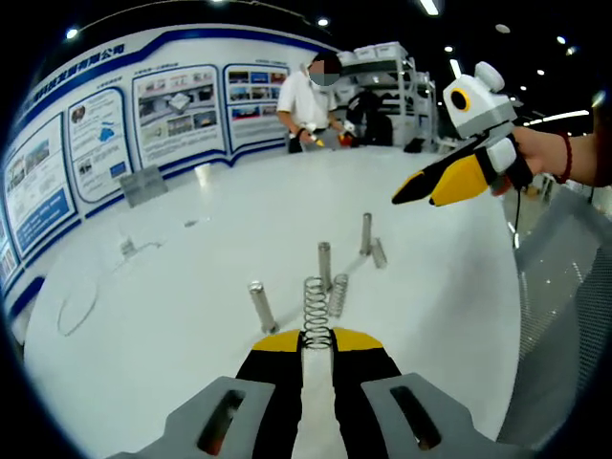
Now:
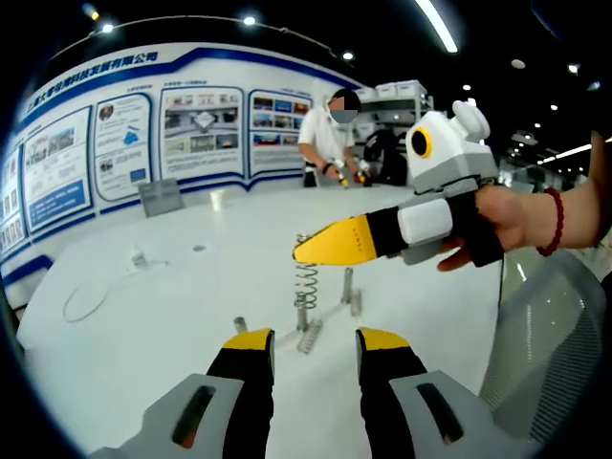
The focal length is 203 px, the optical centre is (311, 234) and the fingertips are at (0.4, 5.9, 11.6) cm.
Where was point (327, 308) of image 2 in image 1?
[347, 263]
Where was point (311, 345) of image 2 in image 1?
[340, 306]
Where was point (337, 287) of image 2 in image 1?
[352, 240]
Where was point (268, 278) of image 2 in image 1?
[273, 240]
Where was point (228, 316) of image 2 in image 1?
[236, 285]
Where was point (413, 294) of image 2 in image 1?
[432, 239]
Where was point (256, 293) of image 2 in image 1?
[264, 256]
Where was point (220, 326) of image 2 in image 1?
[230, 295]
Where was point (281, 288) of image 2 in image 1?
[291, 247]
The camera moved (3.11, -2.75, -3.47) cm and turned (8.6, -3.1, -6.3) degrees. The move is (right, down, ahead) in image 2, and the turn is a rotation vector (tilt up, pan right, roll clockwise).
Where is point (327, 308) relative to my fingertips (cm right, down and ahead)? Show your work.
Same point in image 1: (347, 263)
Lens distortion: small
Corrected for the turn = (347, 263) rotated by (-8.6, 3.1, 6.3) degrees = (355, 300)
Disparity in x = 355 - 327 = 28 px
Pixels from centre = 355 - 311 = 44 px
Depth = (focal length * move right - pixels from centre * move ahead) / disparity = (203 * 3.11 - 44 * (-3.47)) / 28 = (631.33 - (-152.68)) / 28 = 784.01 / 28 = 28.0 cm
Right of the camera ~ 2.4 cm
Down from the camera ~ 10.8 cm
From the fingertips = (right, down, depth) - fingertips = (2.4, 10.8, 28.0) - (0.4, 5.9, 11.6) = (2.0, 4.9, 16.4) cm
Between the fingers? no
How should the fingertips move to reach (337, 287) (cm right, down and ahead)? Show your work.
Same point in image 1: (352, 240)
Lens distortion: small
Corrected for the turn = (352, 240) rotated by (-8.6, 3.1, 6.3) degrees = (362, 276)
Disparity in x = 362 - 337 = 25 px
Pixels from centre = 362 - 311 = 51 px
Depth = (focal length * move right - pixels from centre * move ahead) / disparity = (203 * 3.11 - 51 * (-3.47)) / 25 = (631.33 - (-176.97)) / 25 = 808.3 / 25 = 32.3 cm
Right of the camera ~ 4.3 cm
Down from the camera ~ 8.7 cm
From the fingertips = (right, down, depth) - fingertips = (4.3, 8.7, 32.3) - (0.4, 5.9, 11.6) = (3.9, 2.8, 20.7) cm
Between the fingers? no
